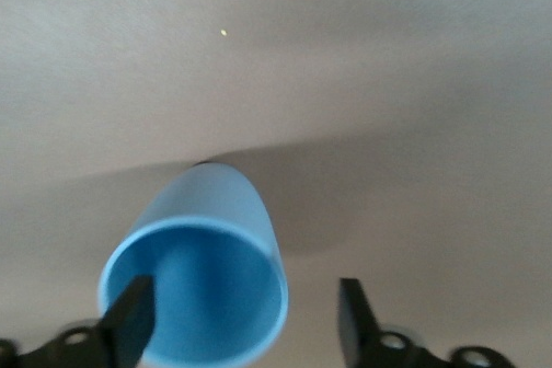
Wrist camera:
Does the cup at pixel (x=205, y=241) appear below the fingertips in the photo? No
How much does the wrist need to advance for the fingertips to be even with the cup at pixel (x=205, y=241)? Around 11.0 centimeters
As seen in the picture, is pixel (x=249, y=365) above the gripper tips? No
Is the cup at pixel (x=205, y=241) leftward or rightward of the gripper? Left
